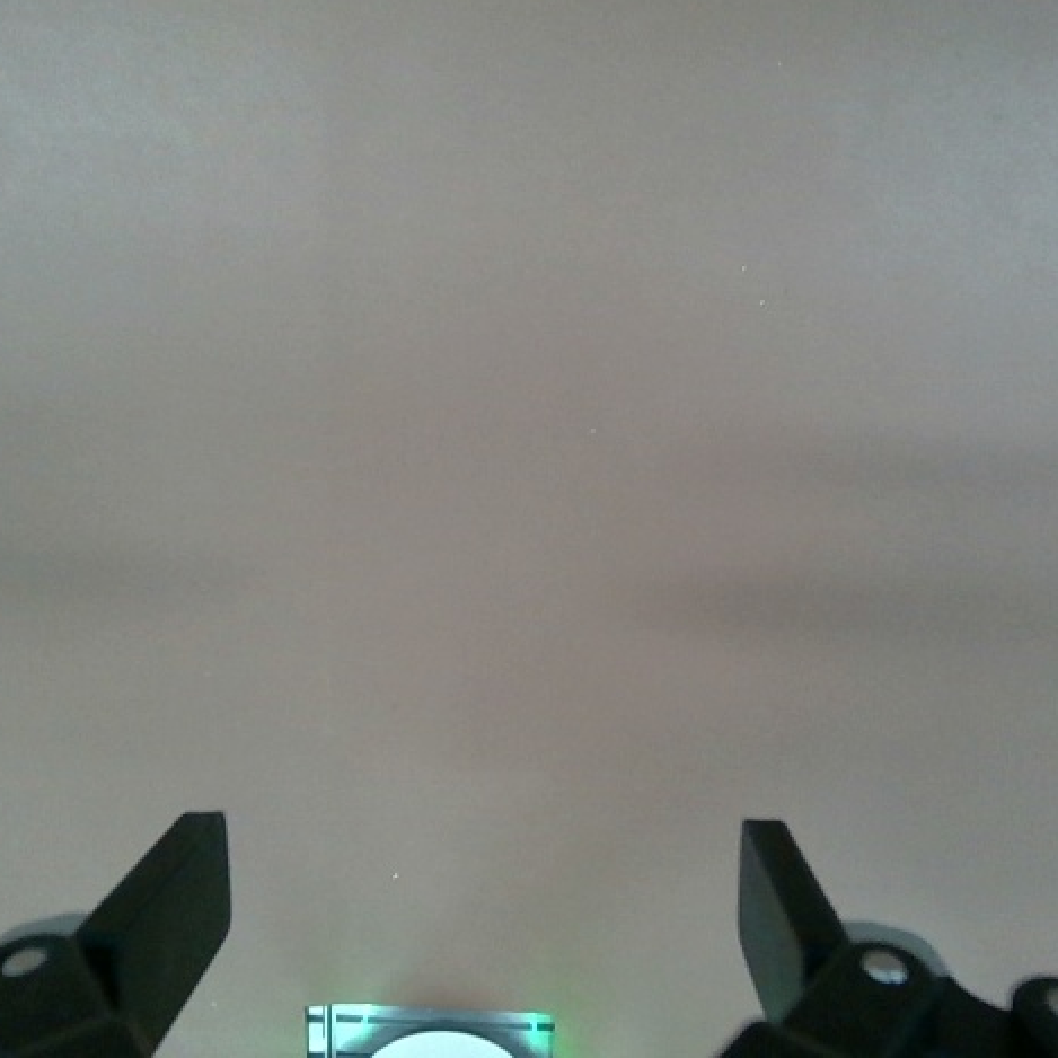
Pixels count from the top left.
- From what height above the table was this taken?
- About 542 millimetres.
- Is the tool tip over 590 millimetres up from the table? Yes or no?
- No.
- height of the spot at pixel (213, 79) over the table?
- About 0 millimetres.
